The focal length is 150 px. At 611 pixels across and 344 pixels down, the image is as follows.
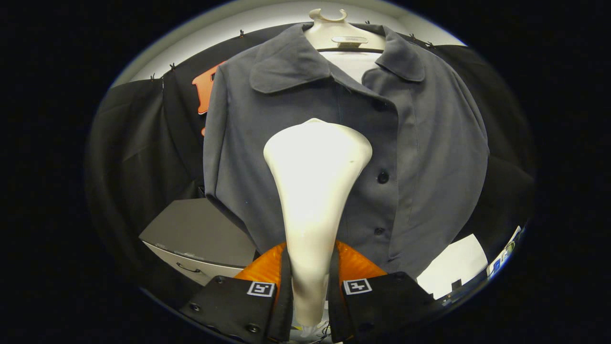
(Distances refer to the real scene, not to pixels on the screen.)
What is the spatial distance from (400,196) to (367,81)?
197 mm

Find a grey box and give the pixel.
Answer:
(201, 230)

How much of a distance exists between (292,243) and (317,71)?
20.5cm

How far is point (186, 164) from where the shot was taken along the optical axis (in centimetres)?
93.8

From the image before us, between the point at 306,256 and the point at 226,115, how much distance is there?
212 mm

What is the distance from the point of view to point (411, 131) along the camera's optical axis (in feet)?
0.57

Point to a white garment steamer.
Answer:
[315,172]

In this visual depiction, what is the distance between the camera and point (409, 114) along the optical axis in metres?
0.17

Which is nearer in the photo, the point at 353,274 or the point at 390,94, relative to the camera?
the point at 353,274

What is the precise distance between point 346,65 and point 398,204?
248mm

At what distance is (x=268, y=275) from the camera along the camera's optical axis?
0.07 metres

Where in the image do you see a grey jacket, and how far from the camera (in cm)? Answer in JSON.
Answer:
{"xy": [429, 157], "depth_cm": 18.0}

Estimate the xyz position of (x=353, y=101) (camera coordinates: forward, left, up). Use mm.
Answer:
(160, -53, 100)

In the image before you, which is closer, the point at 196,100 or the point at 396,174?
the point at 396,174

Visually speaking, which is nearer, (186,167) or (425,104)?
(425,104)

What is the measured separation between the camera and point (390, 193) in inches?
7.78

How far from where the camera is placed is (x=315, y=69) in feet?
0.47

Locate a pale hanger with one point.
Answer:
[341, 36]

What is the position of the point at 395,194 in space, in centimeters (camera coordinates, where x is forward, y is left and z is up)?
(19.8, -12.5, -3.4)

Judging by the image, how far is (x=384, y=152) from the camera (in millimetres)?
184

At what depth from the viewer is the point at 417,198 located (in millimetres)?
203
